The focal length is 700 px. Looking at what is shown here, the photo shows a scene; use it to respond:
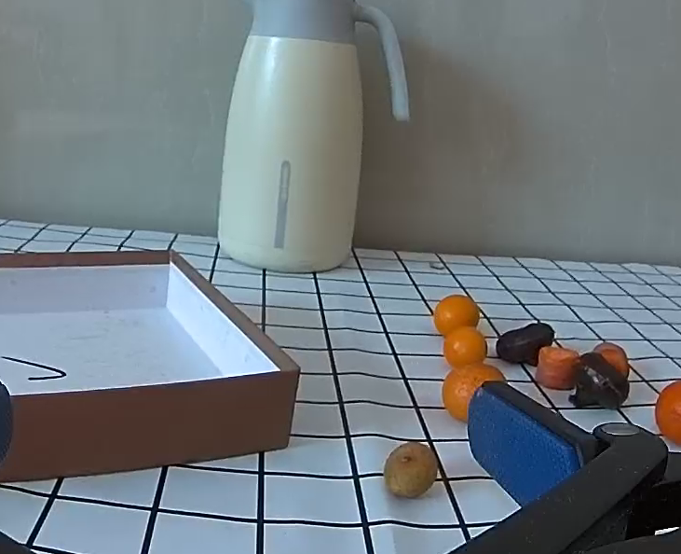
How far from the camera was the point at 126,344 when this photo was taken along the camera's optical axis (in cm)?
45.5

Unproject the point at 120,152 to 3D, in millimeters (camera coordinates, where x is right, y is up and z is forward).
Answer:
(-243, 137, 740)

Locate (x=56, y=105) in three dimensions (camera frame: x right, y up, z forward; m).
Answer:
(-0.316, 0.190, 0.718)

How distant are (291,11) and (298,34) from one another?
0.073 feet

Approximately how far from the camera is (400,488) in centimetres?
32.5

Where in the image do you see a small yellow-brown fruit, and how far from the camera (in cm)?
(409, 469), 32.5 cm

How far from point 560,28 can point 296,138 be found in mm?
365

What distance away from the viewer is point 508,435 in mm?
129

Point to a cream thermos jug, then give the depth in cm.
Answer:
(295, 132), 62.0 cm

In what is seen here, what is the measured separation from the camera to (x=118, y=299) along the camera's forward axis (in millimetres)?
508

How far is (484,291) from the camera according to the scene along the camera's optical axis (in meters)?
0.673

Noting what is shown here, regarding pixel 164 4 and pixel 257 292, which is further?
pixel 164 4

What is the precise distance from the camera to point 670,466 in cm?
9.5

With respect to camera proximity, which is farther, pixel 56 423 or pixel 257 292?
pixel 257 292

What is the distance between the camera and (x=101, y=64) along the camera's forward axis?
0.712 metres

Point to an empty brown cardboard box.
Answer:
[20, 418]

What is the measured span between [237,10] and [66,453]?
0.555m

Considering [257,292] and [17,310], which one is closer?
[17,310]

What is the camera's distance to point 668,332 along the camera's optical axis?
60.2cm

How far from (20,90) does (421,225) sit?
0.484 m
